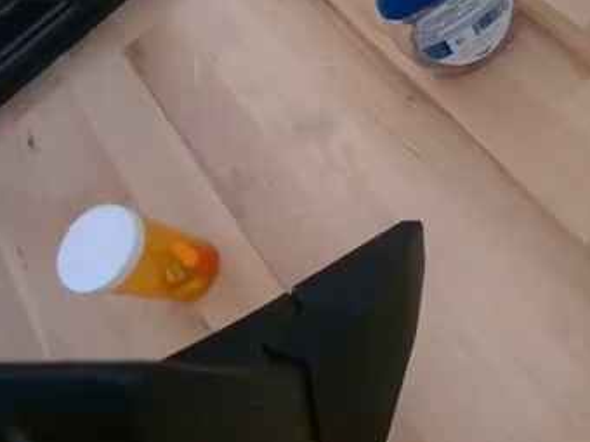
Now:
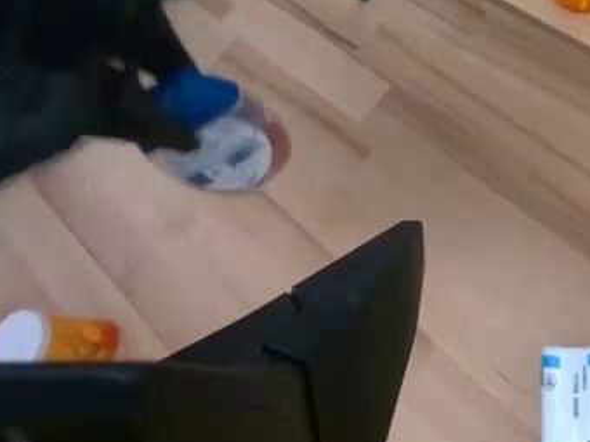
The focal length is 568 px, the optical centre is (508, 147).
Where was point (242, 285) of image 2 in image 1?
[398, 220]
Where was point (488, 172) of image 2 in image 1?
out of view
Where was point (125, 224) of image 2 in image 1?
[241, 120]
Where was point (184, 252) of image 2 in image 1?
[319, 166]
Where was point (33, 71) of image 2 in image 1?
out of view
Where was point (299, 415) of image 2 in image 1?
on the gripper
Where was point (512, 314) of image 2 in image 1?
out of view
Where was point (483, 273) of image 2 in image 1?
out of view
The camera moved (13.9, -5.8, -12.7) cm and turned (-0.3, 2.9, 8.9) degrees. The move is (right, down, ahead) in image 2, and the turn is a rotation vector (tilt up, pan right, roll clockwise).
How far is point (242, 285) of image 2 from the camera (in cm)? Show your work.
In image 1: (398, 220)
Lens distortion: small
Without the rotation = (398, 220) rotated by (0.3, -2.9, -8.9) degrees = (381, 236)
Parallax in x = 381 - 242 = 139 px
Pixels from centre = 381 - 508 = -127 px
Depth = (focal length × move right - pixels from centre × move ahead) / parallax = (568 × 13.9 - (-127) × (-12.7)) / 139 = (7895.2 - 1612.9) / 139 = 6282.3 / 139 = 45.2 cm
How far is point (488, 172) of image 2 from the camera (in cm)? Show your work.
In image 1: out of view, so can't triangulate
Estimated depth ≈ 42.7 cm
